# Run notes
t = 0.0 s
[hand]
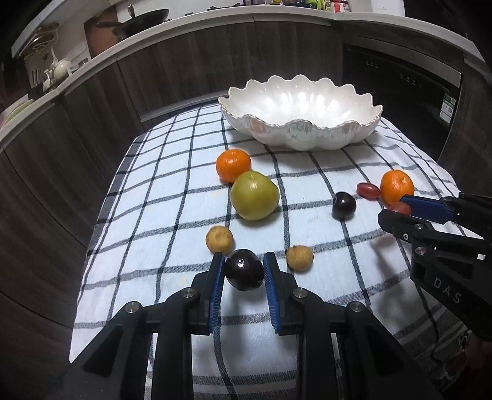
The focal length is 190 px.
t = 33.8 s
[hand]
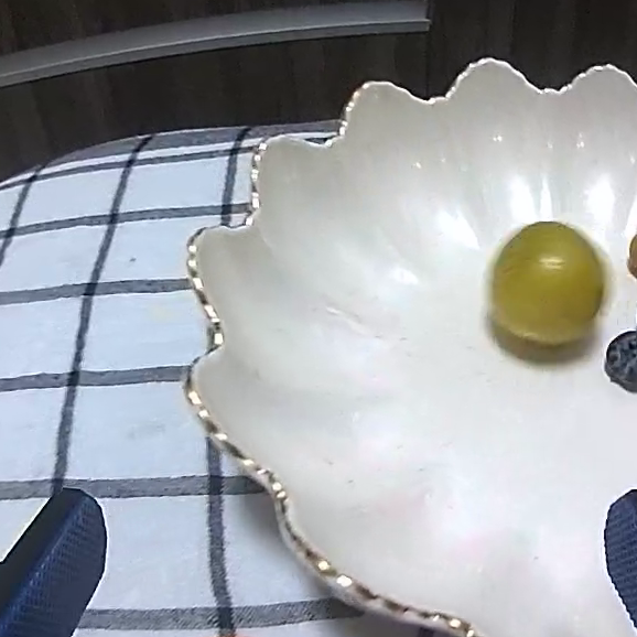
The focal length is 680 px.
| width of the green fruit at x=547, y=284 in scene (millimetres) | 43 |
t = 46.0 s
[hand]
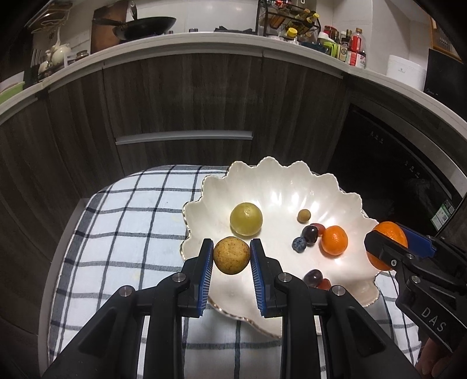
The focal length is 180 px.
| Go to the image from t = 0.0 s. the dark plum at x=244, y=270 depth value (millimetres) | 112 |
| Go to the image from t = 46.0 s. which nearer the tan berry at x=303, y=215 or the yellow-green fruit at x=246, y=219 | yellow-green fruit |
